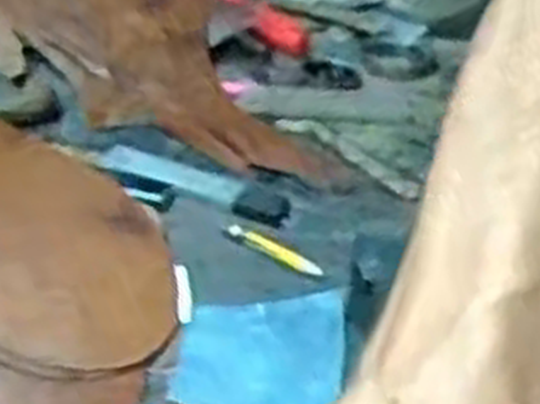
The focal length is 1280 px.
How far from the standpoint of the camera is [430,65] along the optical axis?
37.20 inches

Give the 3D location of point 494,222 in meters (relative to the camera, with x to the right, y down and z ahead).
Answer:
(0.058, 0.005, 0.338)

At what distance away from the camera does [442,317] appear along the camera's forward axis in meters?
0.330

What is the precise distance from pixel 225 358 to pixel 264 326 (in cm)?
3.0

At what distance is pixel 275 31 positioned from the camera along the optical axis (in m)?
0.945

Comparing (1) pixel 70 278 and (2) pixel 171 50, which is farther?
(2) pixel 171 50

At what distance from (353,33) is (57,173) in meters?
0.340

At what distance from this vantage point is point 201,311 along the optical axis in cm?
61.7

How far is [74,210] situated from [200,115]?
179 mm

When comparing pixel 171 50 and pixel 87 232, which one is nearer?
pixel 87 232

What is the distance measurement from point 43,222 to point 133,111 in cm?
18.3

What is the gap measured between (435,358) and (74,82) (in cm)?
55.4

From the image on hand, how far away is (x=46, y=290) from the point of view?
602 mm

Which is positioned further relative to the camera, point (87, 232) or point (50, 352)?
point (87, 232)

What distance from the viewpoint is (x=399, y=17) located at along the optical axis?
1007mm

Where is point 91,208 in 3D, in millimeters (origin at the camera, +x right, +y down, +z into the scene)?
(-96, 4, 678)

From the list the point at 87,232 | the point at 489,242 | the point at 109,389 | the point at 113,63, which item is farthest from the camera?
the point at 113,63

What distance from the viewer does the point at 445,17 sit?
3.353 ft

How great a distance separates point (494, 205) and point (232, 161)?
18.03 inches

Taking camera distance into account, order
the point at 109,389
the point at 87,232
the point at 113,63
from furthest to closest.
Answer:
the point at 113,63
the point at 87,232
the point at 109,389

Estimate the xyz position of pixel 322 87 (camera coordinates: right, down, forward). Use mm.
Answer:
(36, -80, 904)

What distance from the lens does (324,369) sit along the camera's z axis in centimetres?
58.1

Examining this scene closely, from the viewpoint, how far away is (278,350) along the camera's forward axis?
1.934 feet
